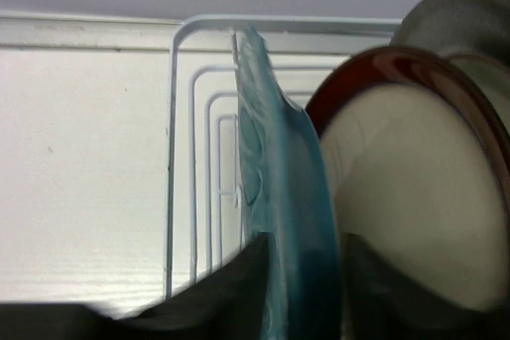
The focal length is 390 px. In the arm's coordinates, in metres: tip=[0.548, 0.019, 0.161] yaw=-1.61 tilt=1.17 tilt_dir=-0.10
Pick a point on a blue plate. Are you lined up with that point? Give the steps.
Blue plate: pixel (286, 193)
Where the gripper would land, going straight down: (306, 241)
Offset right in the image ≈ -0.009 m
Offset up in the image ≈ 0.012 m
Image right, in the arm's axes = (cos(yaw), sin(yaw)) = (cos(-1.61), sin(-1.61)) = (-0.039, -0.999)
Image up, in the arm's axes = (-sin(yaw), cos(yaw)) = (0.999, -0.039)
Move = offset right * image right + offset up * image up = -0.009 * (-0.039, -0.999) + 0.012 * (0.999, -0.039) = (0.012, 0.009) m
Target = tip + move = (0.548, 0.019) + (0.012, 0.009) = (0.560, 0.028) m
Length of the move = sqrt(0.012^2 + 0.009^2) = 0.015 m
Lined up (within 0.02 m)? 0.015 < 0.02, so yes
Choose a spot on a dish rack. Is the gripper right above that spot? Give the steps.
Dish rack: pixel (336, 44)
Where the gripper would land, going straight down: (306, 241)
Offset right in the image ≈ 0.048 m
Offset up in the image ≈ 0.213 m
Image right, in the arm's axes = (cos(yaw), sin(yaw)) = (cos(-1.61), sin(-1.61)) = (-0.039, -0.999)
Image up, in the arm's axes = (-sin(yaw), cos(yaw)) = (0.999, -0.039)
Move = offset right * image right + offset up * image up = 0.048 * (-0.039, -0.999) + 0.213 * (0.999, -0.039) = (0.211, -0.056) m
Target = tip + move = (0.548, 0.019) + (0.211, -0.056) = (0.759, -0.037) m
Length of the move = sqrt(0.211^2 + (-0.056)^2) = 0.218 m
Lined up (within 0.02 m)? 0.218 >= 0.02, so no
